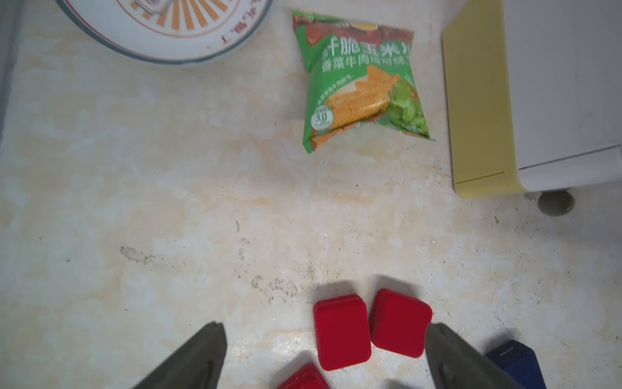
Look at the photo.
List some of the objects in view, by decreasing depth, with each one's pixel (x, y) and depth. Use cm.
1. dark blue block: [517, 359]; 24.2 cm
2. red block: [399, 322]; 22.2 cm
3. red block: [341, 326]; 21.0 cm
4. white plate: [173, 32]; 20.9 cm
5. green snack bag: [359, 73]; 19.1 cm

